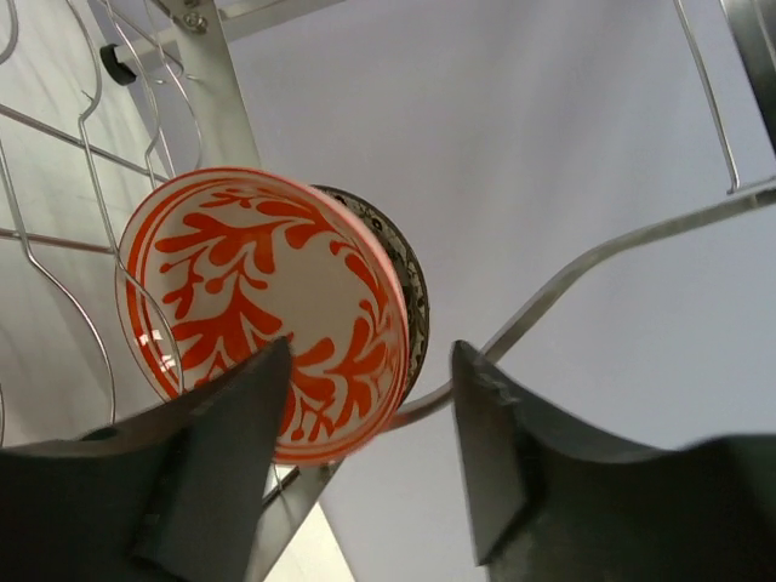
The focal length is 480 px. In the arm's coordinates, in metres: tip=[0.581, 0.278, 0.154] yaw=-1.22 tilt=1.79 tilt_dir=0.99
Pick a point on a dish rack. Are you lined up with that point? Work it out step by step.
Dish rack: pixel (203, 78)
Spot straight below the gripper: (22, 468)
Offset right in the image ≈ -0.146 m, after correcting for the viewing angle (in raw pixels, the point is right of the landing spot)
Offset up in the image ≈ 0.166 m
Image right, in the arm's axes = (cos(yaw), sin(yaw)) = (cos(-1.22), sin(-1.22)) = (0.344, -0.939)
Image up, in the arm's axes = (-sin(yaw), cos(yaw)) = (0.939, 0.344)
Move = offset right × image right + offset up × image up = -0.146 × (0.344, -0.939) + 0.166 × (0.939, 0.344) = (0.106, 0.194) m
Goal = tip + move = (0.581, 0.278) + (0.106, 0.194) = (0.687, 0.472) m
Distance to move = √(0.106² + 0.194²) = 0.221 m
Lined up (within 0.02 m)? 0.221 ≥ 0.02, so no
